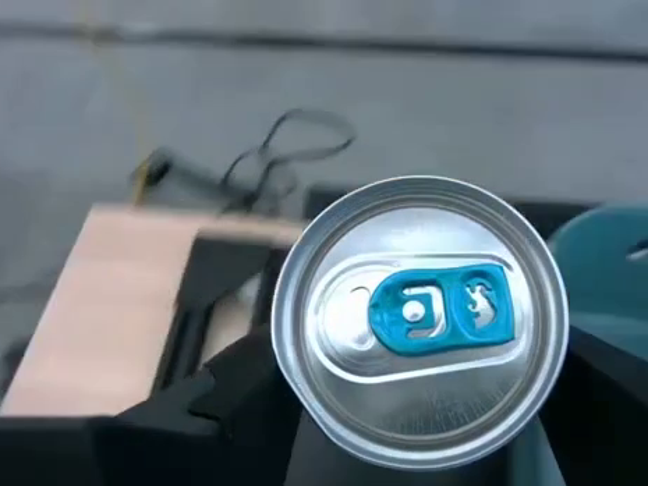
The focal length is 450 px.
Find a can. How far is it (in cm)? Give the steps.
Position in the image: (420, 315)
Opposite edges: (328, 207), (514, 435)
Span in the image = √((514 − 328)² + (435 − 207)²) = 294 px
Physical span ≈ 5.2 cm
Depth = focal length × physical span ÷ span in the image = 450 × 5.2 ÷ 294 = 8.0 cm
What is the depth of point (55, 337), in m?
0.326
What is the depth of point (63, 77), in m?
1.688
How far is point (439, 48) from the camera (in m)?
1.745
